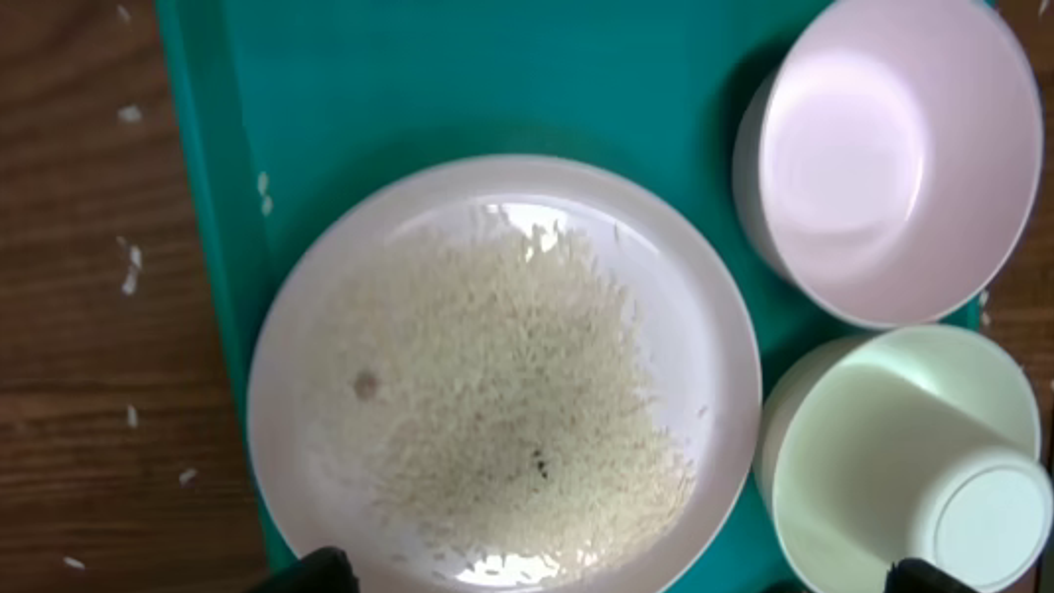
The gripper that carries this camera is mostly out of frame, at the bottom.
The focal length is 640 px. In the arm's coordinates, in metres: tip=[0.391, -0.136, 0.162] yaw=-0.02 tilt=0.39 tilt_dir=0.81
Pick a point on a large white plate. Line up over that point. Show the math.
Large white plate: pixel (503, 395)
Spot straight below the gripper: (508, 376)
Error right in the image ≈ -0.002 m
Error up in the image ≈ -0.007 m
Image right, in the arm's axes = (cos(yaw), sin(yaw)) = (cos(-0.02), sin(-0.02)) = (1.000, -0.020)
Image up, in the arm's axes = (-sin(yaw), cos(yaw)) = (0.020, 1.000)
Move = error right × image right + error up × image up = -0.002 × (1.000, -0.020) + (-0.007) × (0.020, 1.000) = (-0.002, -0.007) m
Target = tip + move = (0.391, -0.136) + (-0.002, -0.007) = (0.389, -0.143) m
Length of the move = √((-0.002)² + (-0.007)²) = 0.007 m
Lined up before moving (within 0.02 m)? 0.007 < 0.02, so yes
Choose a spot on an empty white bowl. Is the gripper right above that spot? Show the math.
Empty white bowl: pixel (897, 158)
Spot straight below the gripper: (508, 376)
Error right in the image ≈ 0.162 m
Error up in the image ≈ 0.087 m
Image right, in the arm's axes = (cos(yaw), sin(yaw)) = (cos(-0.02), sin(-0.02)) = (1.000, -0.020)
Image up, in the arm's axes = (-sin(yaw), cos(yaw)) = (0.020, 1.000)
Move = error right × image right + error up × image up = 0.162 × (1.000, -0.020) + 0.087 × (0.020, 1.000) = (0.164, 0.084) m
Target = tip + move = (0.391, -0.136) + (0.164, 0.084) = (0.555, -0.052) m
Length of the move = √(0.164² + 0.084²) = 0.184 m
Lined up (within 0.02 m)? 0.184 ≥ 0.02, so no
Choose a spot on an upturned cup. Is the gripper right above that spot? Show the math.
Upturned cup: pixel (986, 523)
Spot straight below the gripper: (508, 376)
Error right in the image ≈ 0.149 m
Error up in the image ≈ -0.040 m
Image right, in the arm's axes = (cos(yaw), sin(yaw)) = (cos(-0.02), sin(-0.02)) = (1.000, -0.020)
Image up, in the arm's axes = (-sin(yaw), cos(yaw)) = (0.020, 1.000)
Move = error right × image right + error up × image up = 0.149 × (1.000, -0.020) + (-0.040) × (0.020, 1.000) = (0.148, -0.043) m
Target = tip + move = (0.391, -0.136) + (0.148, -0.043) = (0.539, -0.179) m
Length of the move = √(0.148² + (-0.043)²) = 0.154 m
Lined up (within 0.02 m)? 0.154 ≥ 0.02, so no
